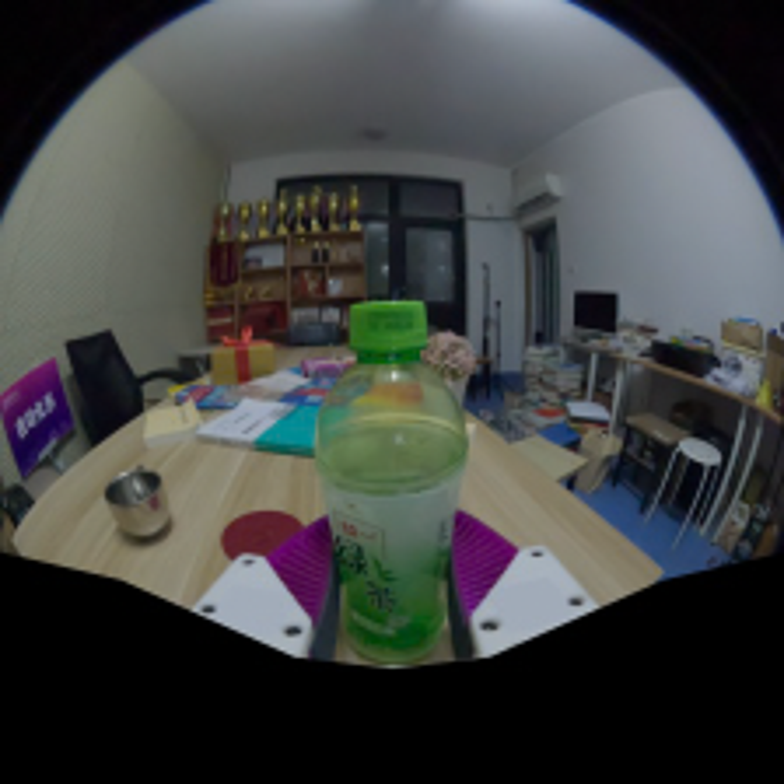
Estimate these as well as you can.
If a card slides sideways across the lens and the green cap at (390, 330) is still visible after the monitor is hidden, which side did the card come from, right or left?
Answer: right
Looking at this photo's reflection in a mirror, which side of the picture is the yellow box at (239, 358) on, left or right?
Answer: right
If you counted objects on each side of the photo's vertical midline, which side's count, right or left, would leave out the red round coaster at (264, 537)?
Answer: right
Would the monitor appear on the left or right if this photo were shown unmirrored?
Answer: right
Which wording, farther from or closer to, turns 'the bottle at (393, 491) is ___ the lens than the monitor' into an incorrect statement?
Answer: farther from
